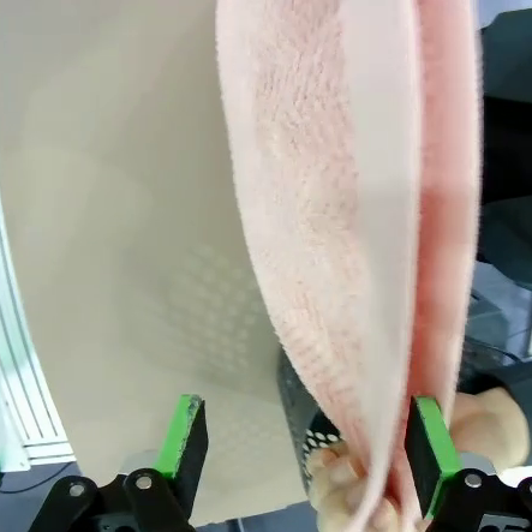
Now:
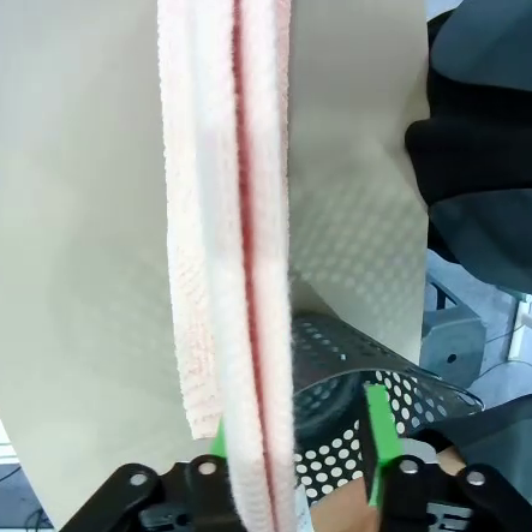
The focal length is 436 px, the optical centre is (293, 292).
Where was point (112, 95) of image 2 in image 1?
[172, 101]
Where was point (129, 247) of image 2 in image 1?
[190, 242]
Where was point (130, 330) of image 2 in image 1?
[190, 321]
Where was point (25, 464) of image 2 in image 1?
[81, 457]
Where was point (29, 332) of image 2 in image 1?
[91, 325]
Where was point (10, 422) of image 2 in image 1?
[67, 415]
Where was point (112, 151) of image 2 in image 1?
[173, 153]
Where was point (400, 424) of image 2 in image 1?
hidden
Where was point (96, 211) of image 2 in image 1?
[159, 209]
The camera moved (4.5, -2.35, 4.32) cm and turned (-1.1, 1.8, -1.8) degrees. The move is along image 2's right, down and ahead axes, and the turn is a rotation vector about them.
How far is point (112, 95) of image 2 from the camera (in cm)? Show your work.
Match in image 1: (172, 101)
Lens distortion: too large to triangulate
Depth by eye ≈ 39.5 cm
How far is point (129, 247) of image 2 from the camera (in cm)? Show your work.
Match in image 1: (190, 242)
Lens distortion: too large to triangulate
Depth by eye ≈ 45.3 cm
